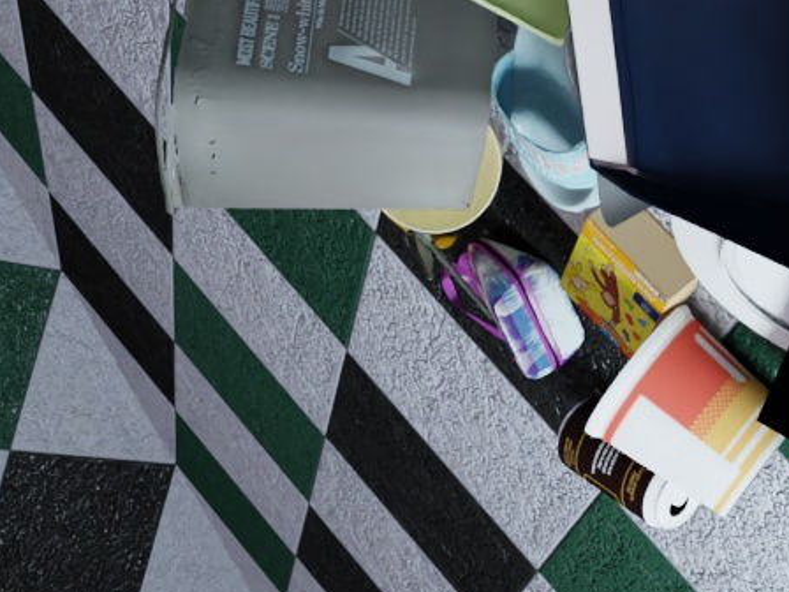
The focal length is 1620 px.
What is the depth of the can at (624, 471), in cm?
142.9
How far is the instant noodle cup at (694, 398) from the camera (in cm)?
123.6
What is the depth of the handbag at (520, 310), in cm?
148.2
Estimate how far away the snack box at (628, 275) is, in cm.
127.0
